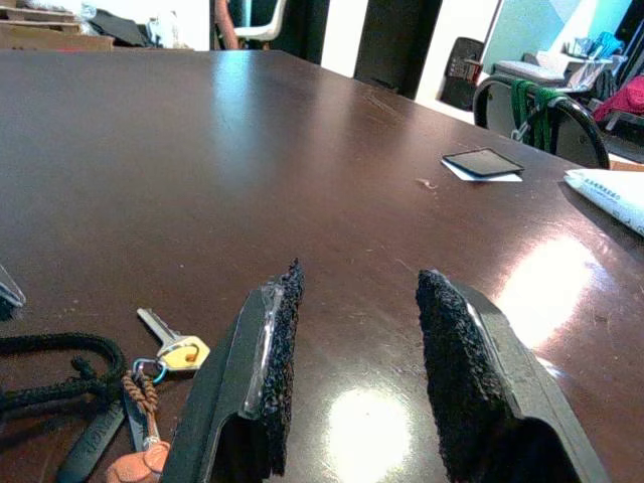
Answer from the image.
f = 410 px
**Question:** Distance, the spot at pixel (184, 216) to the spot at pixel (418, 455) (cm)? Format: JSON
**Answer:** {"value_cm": 21.6}

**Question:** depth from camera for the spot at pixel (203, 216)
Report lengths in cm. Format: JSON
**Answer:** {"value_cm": 29.7}

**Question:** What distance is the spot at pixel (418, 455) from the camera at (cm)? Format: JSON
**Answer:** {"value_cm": 15.8}

